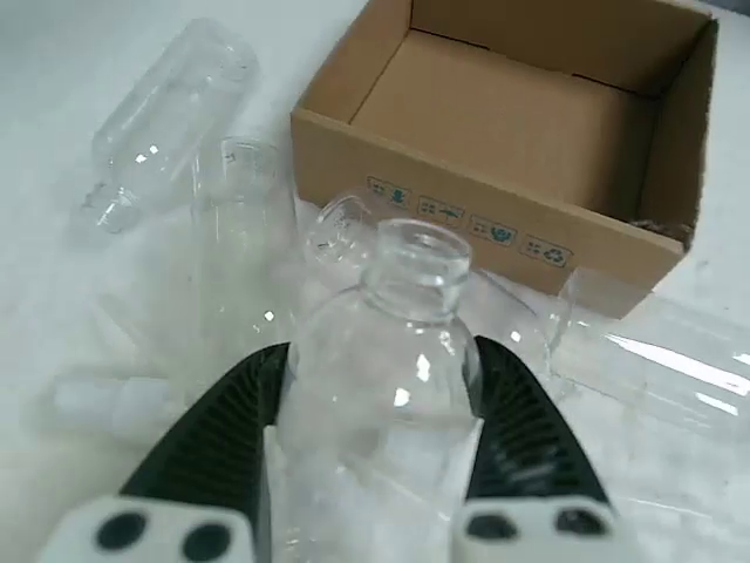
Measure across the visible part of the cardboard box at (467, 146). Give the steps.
Actual size ≈ 16.7 cm
Opposite edges: (293, 146), (703, 146)
Size in pixels = 703 − 293 = 410 px
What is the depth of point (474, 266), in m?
0.234
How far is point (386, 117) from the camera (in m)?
0.282
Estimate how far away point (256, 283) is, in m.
0.227
